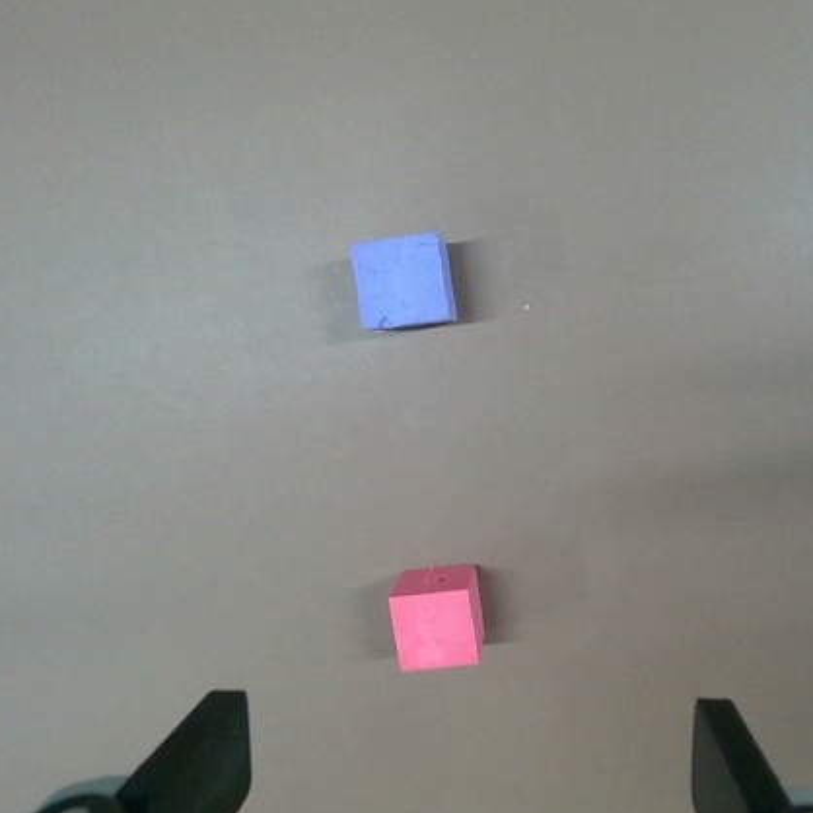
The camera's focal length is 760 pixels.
[INFO] gripper-frame up/down to the block near column 403, row 277: Up: 15.3 centimeters
[INFO] the block near column 403, row 277 forward distance from tips along the approach axis: 36.4 centimeters
[INFO] the red-pink cube L/R of the jaws: Left
